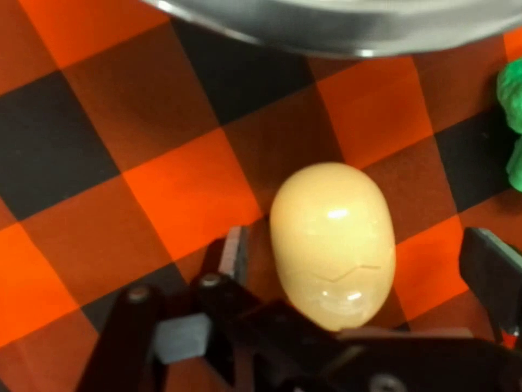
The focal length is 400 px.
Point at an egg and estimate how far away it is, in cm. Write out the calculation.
Location: (331, 224)
Edge pixels: (274, 256), (393, 236)
Span in pixels = sqrt((393 - 274)^2 + (256 - 236)^2) = 121 px
Physical span ≈ 4.1 cm
Depth = focal length * physical span / span in pixels = 400 * 4.1 / 121 = 13.6 cm
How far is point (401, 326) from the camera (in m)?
0.191
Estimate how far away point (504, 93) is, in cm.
15.2
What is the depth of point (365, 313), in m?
0.135
